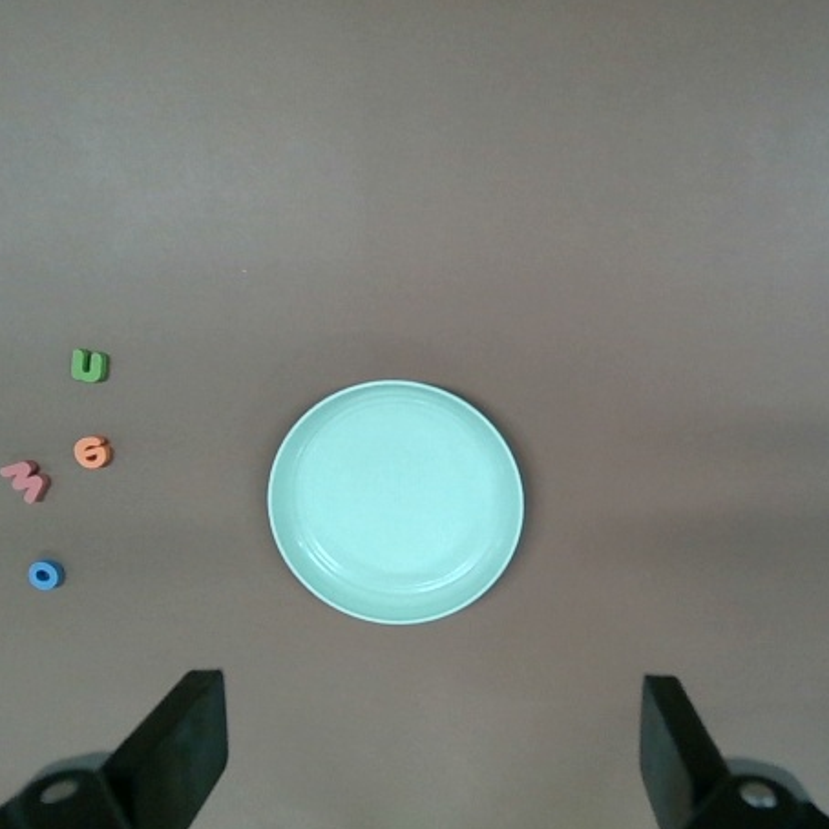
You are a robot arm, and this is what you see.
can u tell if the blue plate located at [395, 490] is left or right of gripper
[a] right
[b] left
[b] left
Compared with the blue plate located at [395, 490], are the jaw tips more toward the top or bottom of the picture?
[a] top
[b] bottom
[b] bottom
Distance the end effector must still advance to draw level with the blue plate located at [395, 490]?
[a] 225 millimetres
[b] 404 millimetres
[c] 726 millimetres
[b] 404 millimetres
